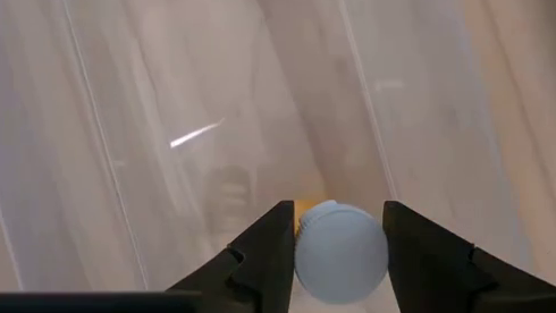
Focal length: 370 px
**How far away does pixel (75, 155) sit from the point where this was shot?
(1) 6 cm
(2) 10 cm
(3) 17 cm**
3

**3 cm: is pixel (550, 286) farther than that from the camera?
(1) Yes
(2) No**
1

**Camera-wise, pixel (154, 8) or pixel (229, 282), which is closer?
(1) pixel (154, 8)
(2) pixel (229, 282)**
2

**Compute the depth difference, pixel (347, 86) minus pixel (427, 248).
(1) 18 cm
(2) 8 cm**
2

**What's the distance from my viewpoint to pixel (153, 220)?
(1) 17 cm
(2) 31 cm**
1

